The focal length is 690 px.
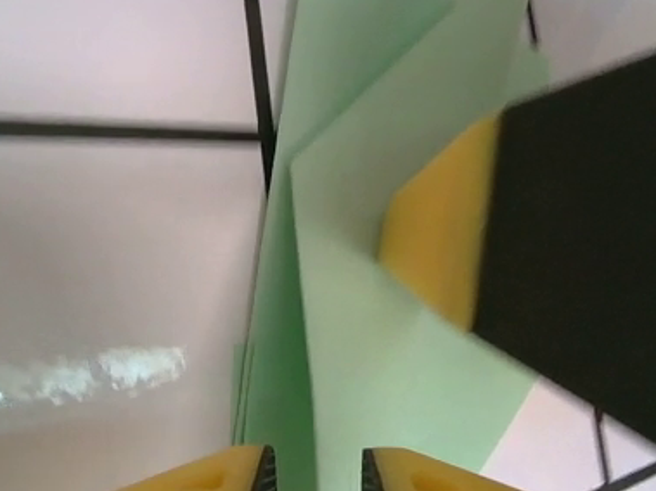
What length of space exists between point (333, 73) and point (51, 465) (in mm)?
102

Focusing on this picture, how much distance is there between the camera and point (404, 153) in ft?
0.559

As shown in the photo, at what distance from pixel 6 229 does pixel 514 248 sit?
0.083 meters

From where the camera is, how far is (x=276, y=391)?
0.140 metres

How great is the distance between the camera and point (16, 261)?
0.115 m

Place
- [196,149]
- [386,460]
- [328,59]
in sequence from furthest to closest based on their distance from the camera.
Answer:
[328,59]
[196,149]
[386,460]

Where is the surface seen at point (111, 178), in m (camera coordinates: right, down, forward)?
(-0.040, -0.012, 0.126)

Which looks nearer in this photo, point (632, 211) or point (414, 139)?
point (632, 211)

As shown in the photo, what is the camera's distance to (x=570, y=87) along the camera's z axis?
0.338ft

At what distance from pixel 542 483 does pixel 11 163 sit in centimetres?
15.1

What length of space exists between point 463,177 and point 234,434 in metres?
0.066

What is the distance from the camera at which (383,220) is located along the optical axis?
164 mm

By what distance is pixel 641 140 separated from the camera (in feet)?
0.313

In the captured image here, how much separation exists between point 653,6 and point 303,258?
0.191m

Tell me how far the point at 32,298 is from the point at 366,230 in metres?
0.075

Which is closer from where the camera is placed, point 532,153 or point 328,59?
point 532,153

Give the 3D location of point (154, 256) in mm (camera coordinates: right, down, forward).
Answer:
(-33, 2, 129)

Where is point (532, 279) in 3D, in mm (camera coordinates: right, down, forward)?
(30, 5, 102)

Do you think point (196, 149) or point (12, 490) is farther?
point (196, 149)

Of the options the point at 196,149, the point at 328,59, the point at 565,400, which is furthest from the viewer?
the point at 565,400

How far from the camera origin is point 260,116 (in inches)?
5.80

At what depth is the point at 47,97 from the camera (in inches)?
4.77

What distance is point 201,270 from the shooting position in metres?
0.134
